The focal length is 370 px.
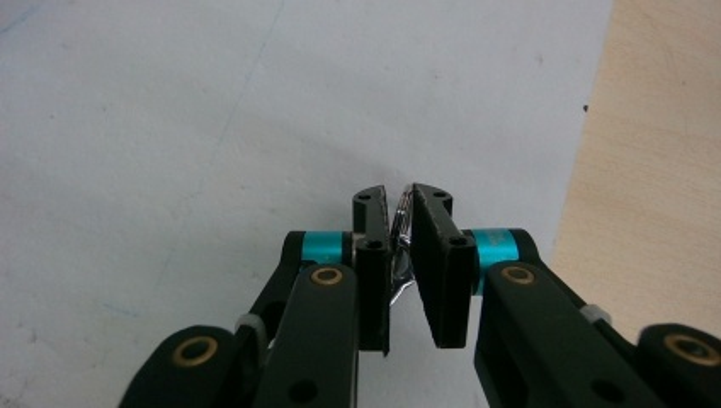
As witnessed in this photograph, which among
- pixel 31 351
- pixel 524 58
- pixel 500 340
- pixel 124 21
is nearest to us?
pixel 500 340

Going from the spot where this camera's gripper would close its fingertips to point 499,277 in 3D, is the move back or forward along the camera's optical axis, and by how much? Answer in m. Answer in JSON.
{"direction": "back", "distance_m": 0.044}

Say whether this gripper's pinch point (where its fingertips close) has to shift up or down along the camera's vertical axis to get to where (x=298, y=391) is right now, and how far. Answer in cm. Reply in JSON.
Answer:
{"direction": "down", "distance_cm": 1.8}

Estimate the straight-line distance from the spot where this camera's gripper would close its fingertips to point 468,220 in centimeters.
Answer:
3.6

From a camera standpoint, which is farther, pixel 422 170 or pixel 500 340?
pixel 422 170

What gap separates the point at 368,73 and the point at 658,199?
128 millimetres

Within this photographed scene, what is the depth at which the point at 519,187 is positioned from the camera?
5.44 inches

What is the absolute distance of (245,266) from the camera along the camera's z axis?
0.119 meters

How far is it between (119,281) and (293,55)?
95 millimetres

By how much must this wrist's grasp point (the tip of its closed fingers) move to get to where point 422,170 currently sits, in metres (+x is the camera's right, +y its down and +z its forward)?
(0.014, -0.018, 0.022)

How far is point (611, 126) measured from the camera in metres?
0.153

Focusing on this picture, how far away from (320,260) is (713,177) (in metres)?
0.176

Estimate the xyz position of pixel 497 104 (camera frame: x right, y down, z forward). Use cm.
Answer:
(5.3, -3.8, 14.3)

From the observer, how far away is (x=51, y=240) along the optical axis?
0.368 ft

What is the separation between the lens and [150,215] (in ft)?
0.386

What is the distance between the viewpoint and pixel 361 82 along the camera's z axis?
136mm

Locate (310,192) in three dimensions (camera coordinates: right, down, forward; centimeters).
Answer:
(-1.7, -0.4, 12.7)

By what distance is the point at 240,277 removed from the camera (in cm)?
11.8

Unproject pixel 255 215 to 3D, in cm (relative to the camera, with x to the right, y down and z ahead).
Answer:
(-3.4, 0.4, 12.3)

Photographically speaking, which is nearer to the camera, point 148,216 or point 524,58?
point 148,216

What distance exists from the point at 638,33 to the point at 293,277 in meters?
0.186

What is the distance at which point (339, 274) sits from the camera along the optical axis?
0.069m

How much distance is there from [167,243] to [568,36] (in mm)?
174

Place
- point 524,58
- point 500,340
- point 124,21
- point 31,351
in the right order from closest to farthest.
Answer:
1. point 500,340
2. point 31,351
3. point 124,21
4. point 524,58

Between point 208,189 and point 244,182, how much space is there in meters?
0.012

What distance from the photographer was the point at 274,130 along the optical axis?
12.8cm

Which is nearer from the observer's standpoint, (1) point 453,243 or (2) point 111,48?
(1) point 453,243
